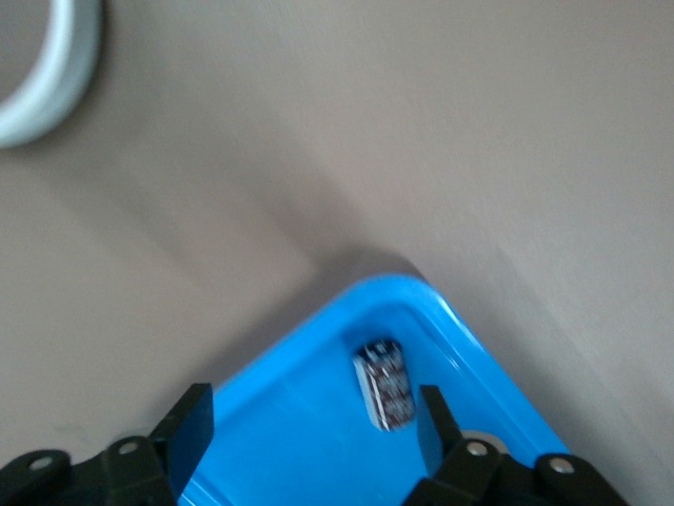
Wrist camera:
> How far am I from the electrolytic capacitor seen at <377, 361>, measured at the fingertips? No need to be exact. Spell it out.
three inches
